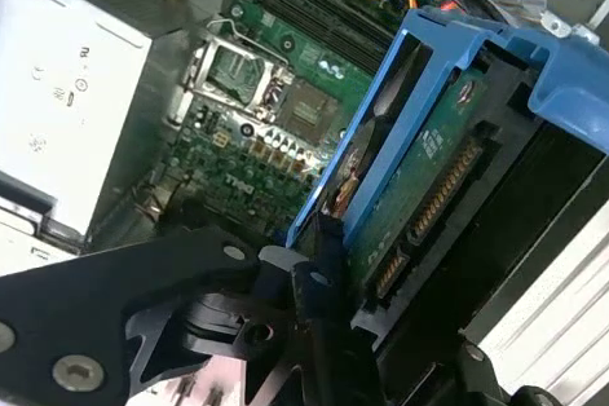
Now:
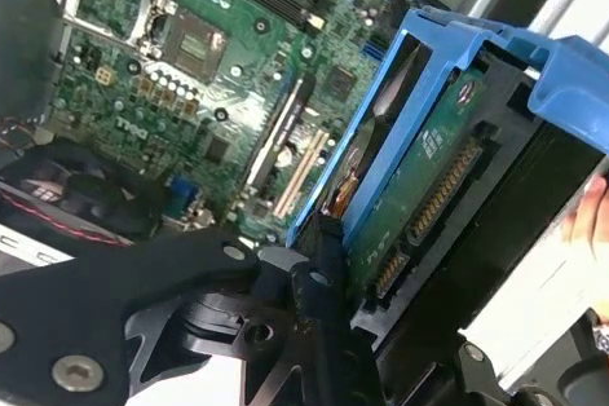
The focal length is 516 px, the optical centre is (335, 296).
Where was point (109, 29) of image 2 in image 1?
[228, 97]
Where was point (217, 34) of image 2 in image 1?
[330, 101]
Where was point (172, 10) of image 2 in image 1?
[289, 81]
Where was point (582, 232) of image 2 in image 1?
out of view
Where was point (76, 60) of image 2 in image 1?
[197, 124]
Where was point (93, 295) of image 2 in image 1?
on the gripper
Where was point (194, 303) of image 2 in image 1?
on the gripper
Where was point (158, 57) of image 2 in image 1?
[271, 121]
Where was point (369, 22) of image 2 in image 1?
hidden
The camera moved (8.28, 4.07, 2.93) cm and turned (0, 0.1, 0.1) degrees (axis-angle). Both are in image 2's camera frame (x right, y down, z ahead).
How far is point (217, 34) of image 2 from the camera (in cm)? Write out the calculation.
Same point in image 1: (330, 101)
Lens distortion: small
With the camera's turn undone = (330, 101) rotated by (0, -0.1, -0.1) degrees = (329, 101)
Disparity in x = 329 - 217 = 112 px
Pixels from centre = 329 - 335 = -6 px
Depth = (focal length * move right - pixels from centre * move ahead) / disparity = (516 * 8.28 - (-6) * 2.93) / 112 = (4272.48 - (-17.58)) / 112 = 4290.06 / 112 = 38.3 cm
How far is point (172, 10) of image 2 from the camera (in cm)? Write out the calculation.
Same point in image 1: (289, 81)
Lens distortion: small
With the camera's turn undone = (289, 81) rotated by (0, -0.1, -0.1) degrees = (288, 81)
Disparity in x = 288 - 172 = 116 px
Pixels from centre = 288 - 335 = -47 px
Depth = (focal length * move right - pixels from centre * move ahead) / disparity = (516 * 8.28 - (-47) * 2.93) / 116 = (4272.48 - (-137.71)) / 116 = 4410.19 / 116 = 38.0 cm
